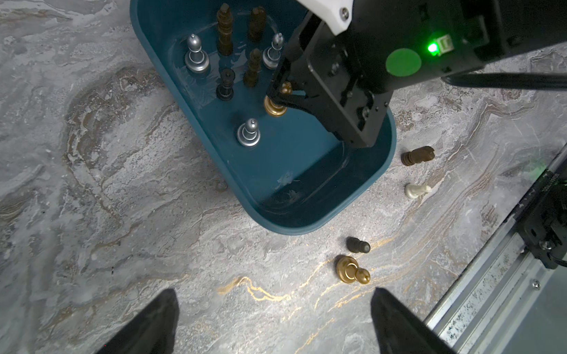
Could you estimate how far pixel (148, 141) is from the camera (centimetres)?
Roughly 22.3cm.
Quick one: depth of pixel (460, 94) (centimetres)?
33.5cm.
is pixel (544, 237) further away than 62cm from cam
no
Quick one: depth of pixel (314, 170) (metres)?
The camera is 0.259m from pixel (314, 170).
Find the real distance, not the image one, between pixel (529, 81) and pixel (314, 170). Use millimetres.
177mm or so.
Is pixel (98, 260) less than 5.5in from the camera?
no
